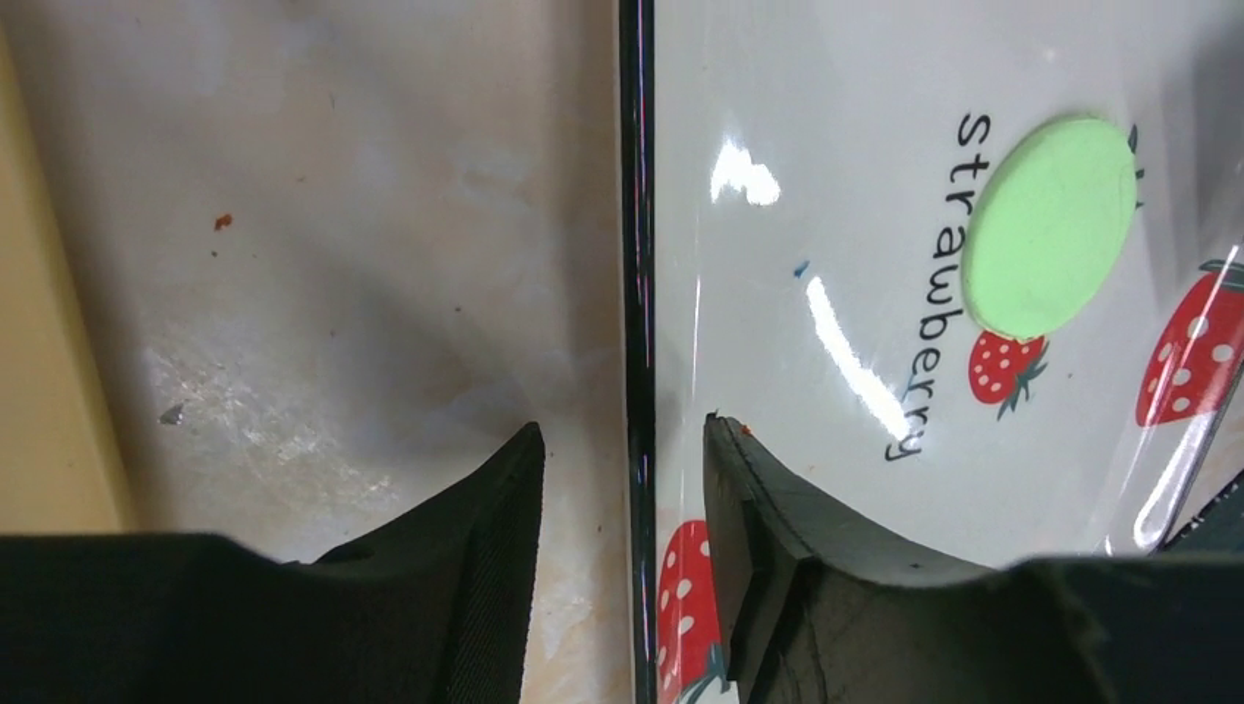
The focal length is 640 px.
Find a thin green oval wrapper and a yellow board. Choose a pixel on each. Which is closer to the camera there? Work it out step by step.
Thin green oval wrapper: at (1051, 219), depth ~ 18.2 cm
Yellow board: at (62, 483), depth ~ 11.3 cm
Comparison: 11.3 < 18.2
Closer: yellow board
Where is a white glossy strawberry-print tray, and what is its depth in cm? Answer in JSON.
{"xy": [1012, 448], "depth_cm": 23.4}
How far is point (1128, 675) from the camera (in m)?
0.032
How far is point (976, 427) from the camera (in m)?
0.219
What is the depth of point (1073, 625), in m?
0.035
